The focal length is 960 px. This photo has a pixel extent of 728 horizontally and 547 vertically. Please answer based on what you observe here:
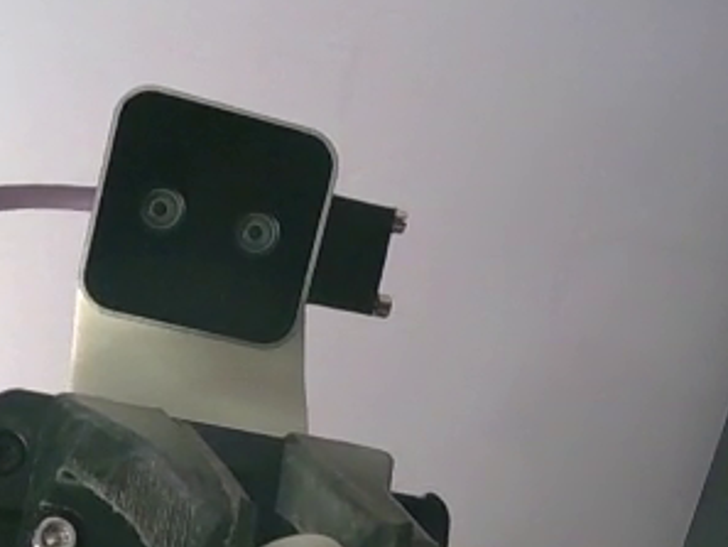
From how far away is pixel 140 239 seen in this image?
178 mm

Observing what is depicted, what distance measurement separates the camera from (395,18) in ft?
2.116

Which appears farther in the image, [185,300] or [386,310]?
[386,310]

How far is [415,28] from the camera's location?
25.45 inches

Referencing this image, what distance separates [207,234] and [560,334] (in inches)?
19.54

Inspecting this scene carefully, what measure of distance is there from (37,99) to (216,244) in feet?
1.571

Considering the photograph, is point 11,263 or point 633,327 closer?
point 11,263

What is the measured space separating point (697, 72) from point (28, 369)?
48.1cm

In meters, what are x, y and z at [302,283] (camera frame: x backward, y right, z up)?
(-0.185, -0.012, -0.002)

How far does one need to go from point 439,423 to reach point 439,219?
13.4 cm

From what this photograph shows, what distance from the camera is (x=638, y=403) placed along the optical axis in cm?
65.3

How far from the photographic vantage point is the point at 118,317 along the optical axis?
0.183m

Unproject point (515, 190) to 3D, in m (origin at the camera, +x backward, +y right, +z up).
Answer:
(-0.649, 0.099, 0.053)

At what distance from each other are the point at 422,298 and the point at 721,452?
8.12 inches

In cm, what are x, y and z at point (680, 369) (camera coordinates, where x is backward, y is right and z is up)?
(-65.8, 21.2, -6.5)

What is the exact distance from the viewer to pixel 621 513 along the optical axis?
0.648m

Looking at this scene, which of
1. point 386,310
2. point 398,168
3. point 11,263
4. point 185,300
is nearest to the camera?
point 185,300

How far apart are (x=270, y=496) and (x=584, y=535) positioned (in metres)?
0.527

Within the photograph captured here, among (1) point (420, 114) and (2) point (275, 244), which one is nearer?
(2) point (275, 244)

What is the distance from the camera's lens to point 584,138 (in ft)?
2.157

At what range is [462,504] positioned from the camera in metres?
0.637

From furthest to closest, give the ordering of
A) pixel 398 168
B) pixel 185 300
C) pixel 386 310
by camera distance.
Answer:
pixel 398 168, pixel 386 310, pixel 185 300

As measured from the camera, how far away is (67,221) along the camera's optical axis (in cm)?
60.7
